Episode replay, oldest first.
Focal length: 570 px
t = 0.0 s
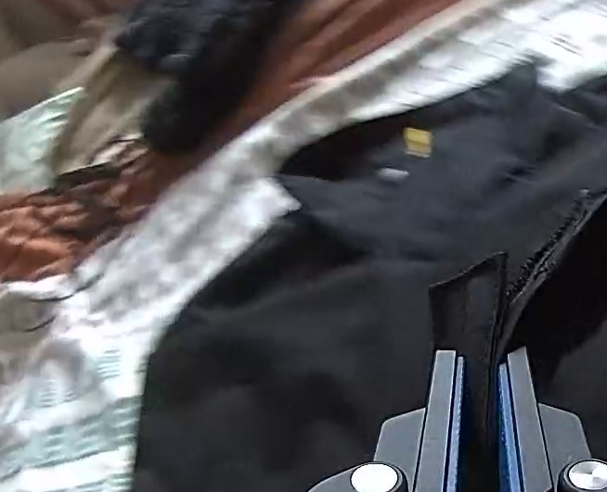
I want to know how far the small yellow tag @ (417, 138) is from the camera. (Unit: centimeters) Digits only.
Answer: 46
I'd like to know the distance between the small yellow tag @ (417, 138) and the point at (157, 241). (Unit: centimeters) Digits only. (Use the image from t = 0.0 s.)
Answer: 36
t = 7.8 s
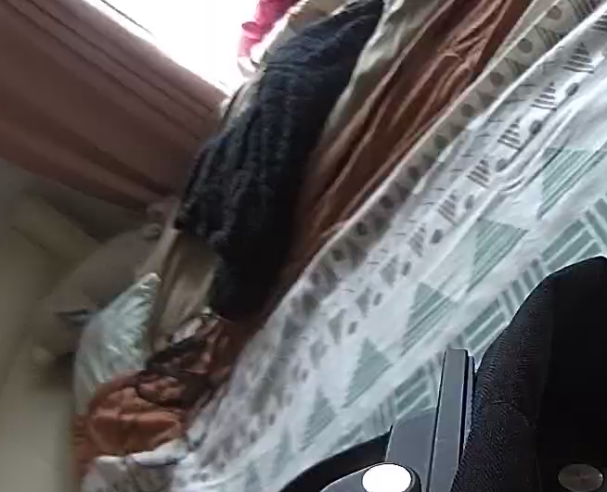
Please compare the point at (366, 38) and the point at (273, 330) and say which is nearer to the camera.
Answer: point at (273, 330)
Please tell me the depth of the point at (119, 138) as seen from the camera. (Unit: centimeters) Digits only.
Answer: 167
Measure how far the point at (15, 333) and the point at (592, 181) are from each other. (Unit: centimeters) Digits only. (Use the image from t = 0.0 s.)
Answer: 87
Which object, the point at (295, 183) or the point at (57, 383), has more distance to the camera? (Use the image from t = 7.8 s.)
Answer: point at (57, 383)
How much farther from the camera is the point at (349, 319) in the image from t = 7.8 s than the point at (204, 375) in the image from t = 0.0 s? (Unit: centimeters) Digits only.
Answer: 15
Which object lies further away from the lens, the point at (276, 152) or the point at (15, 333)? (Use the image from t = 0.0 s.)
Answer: point at (15, 333)
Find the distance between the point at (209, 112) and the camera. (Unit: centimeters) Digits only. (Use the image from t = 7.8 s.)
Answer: 155
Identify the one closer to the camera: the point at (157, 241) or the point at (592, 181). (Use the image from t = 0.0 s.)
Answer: point at (592, 181)
